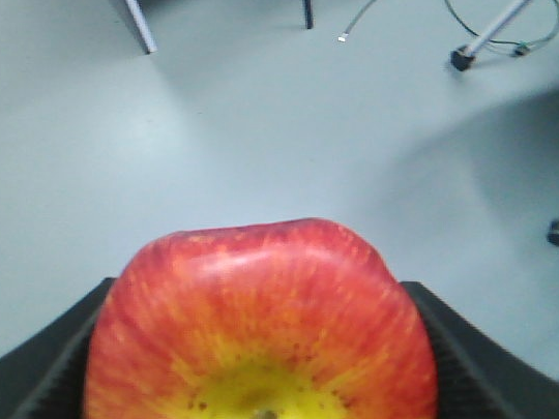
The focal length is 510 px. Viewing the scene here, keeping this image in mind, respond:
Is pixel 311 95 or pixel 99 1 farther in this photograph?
pixel 99 1

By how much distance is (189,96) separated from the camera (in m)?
1.359

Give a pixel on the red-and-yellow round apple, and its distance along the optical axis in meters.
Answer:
[260,350], 0.092 meters

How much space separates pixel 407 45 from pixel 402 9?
0.411 ft

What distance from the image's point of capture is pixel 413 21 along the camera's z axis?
4.661 feet

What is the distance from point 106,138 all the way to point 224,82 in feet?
1.134

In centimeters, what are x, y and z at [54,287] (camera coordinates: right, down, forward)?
(-52.2, 18.0, 118.8)

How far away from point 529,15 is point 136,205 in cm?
116.8

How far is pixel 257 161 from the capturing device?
1278 millimetres

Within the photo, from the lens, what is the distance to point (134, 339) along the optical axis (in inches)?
3.53

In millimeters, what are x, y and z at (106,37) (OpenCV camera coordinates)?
(-498, -495, 1446)

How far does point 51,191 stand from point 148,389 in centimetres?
131.0

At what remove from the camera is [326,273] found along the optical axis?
0.311ft

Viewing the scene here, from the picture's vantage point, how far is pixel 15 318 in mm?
1169

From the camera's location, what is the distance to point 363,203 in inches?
48.14

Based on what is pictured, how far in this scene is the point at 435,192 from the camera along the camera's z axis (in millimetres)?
1222

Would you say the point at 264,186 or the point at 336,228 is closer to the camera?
the point at 336,228

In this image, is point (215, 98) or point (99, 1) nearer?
point (215, 98)
